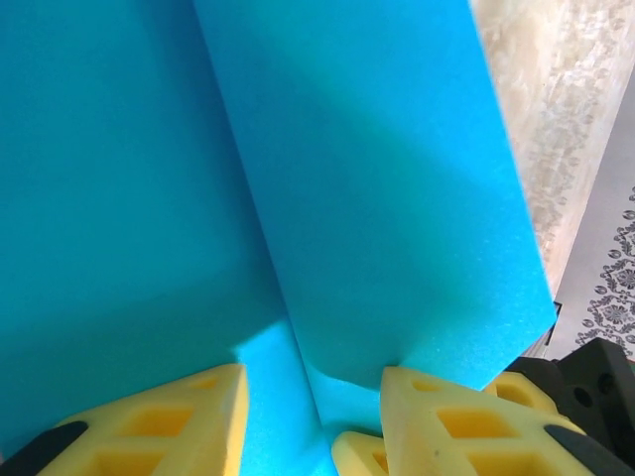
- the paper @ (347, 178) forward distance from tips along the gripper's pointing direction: 6mm
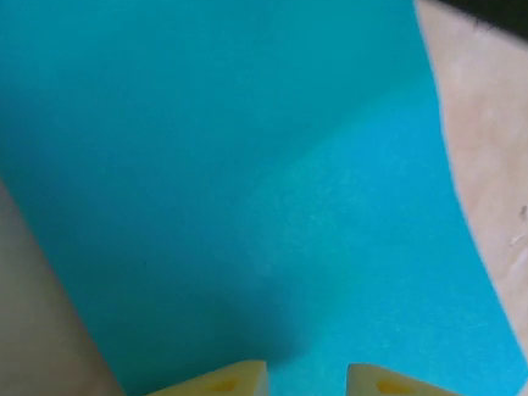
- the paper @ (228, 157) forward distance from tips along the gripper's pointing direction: 15mm
